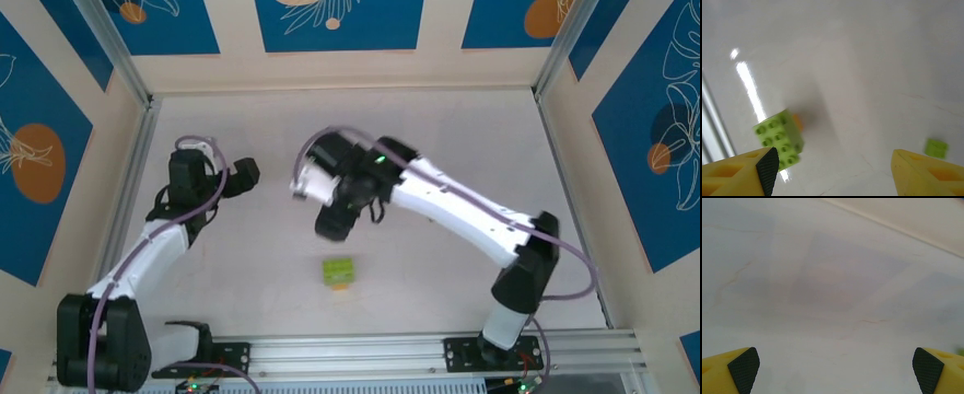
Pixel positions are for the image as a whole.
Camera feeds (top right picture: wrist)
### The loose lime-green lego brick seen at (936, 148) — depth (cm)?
30.0 cm

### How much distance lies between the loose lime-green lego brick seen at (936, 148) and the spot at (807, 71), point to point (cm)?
27.9 cm

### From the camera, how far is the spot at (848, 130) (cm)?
30.6 cm

